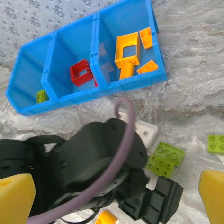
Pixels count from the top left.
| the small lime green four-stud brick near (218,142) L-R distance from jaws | Right 19.0 cm. |
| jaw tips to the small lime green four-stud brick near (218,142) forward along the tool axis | 21.0 cm. |
